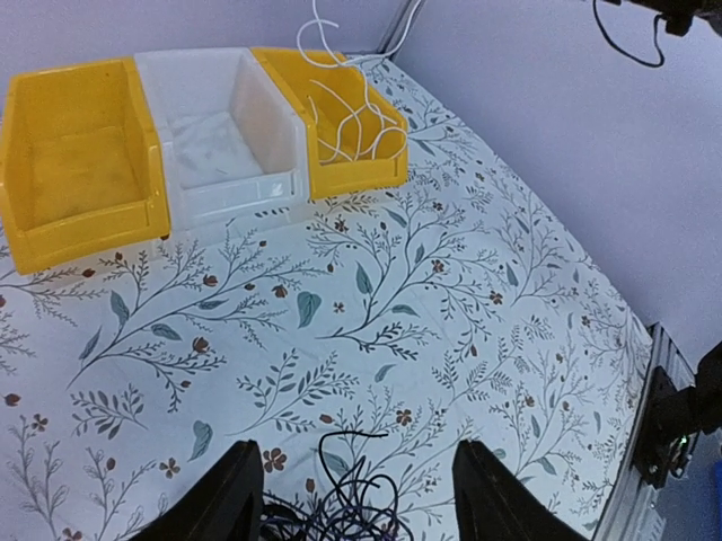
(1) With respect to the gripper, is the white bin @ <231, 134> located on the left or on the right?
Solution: I'd say left.
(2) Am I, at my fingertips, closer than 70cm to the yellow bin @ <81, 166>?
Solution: Yes.
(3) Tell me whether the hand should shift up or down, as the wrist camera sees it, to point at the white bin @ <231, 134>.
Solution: Up, in the image.
